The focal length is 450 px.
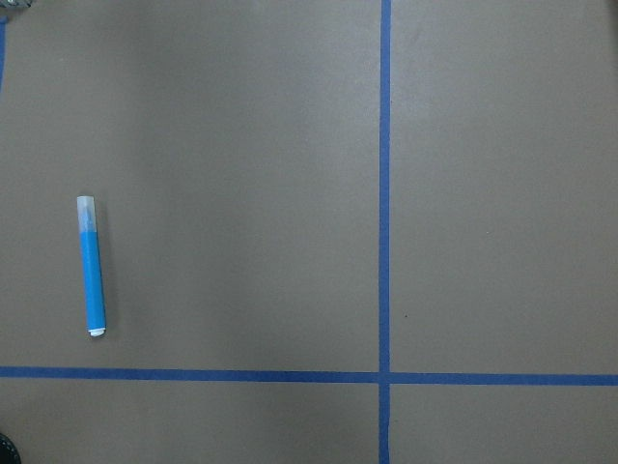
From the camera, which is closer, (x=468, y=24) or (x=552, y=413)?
(x=552, y=413)

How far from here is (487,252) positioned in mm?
431

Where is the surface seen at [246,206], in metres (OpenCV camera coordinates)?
(-0.061, -0.024, 0.438)

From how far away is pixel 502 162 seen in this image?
1.451 feet

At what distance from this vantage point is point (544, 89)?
452 mm

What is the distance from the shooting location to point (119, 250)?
16.99 inches

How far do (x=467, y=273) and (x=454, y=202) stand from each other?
0.229ft

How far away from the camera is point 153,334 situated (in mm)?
421

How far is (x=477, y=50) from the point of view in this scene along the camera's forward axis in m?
0.458

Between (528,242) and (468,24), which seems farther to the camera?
(468,24)

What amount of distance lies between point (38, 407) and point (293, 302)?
10.08 inches

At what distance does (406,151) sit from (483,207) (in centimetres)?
9.3

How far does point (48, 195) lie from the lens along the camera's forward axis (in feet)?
1.439

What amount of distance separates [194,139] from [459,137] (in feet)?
0.870

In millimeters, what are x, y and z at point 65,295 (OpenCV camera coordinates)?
(-234, 62, 426)

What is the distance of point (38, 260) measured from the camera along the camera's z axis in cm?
43.0

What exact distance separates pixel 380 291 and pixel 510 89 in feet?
0.803

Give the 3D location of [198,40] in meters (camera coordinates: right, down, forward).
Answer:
(-0.115, -0.197, 0.460)

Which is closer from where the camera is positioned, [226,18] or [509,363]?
[509,363]

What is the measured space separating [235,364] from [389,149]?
0.257 meters

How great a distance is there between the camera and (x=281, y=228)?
435mm
